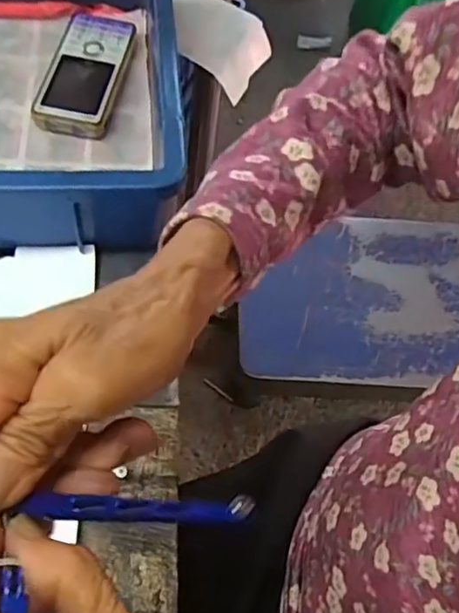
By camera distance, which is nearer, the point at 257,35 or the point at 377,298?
the point at 257,35

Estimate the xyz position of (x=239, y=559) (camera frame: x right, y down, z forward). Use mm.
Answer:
(6, 177, 383)

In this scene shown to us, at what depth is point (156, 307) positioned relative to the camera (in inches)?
7.73

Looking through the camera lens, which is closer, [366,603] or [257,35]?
[366,603]

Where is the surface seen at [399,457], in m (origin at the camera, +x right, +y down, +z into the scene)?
(0.084, 0.078, 0.288)

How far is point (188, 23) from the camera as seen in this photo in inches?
24.03

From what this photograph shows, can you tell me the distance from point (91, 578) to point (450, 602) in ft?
0.515

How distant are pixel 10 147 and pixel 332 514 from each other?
1.179ft

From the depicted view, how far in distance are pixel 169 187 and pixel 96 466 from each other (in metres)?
0.206

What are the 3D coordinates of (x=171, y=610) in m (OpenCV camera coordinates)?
(-0.030, 0.156, 0.276)

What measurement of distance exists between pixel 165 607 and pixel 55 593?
0.493 feet

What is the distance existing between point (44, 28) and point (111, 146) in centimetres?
16.3

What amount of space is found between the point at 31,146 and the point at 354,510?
1.186 feet

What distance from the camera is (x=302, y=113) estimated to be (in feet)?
0.919

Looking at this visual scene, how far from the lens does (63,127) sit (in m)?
0.473

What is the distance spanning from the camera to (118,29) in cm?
53.3

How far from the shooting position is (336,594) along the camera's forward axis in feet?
0.890

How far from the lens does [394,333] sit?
1.119 m

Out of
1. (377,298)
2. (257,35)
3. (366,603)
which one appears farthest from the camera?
(377,298)

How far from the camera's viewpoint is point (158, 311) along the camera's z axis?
195mm

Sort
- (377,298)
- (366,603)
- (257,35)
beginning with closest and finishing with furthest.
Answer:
(366,603) → (257,35) → (377,298)

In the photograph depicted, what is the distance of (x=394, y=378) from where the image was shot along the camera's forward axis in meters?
1.049
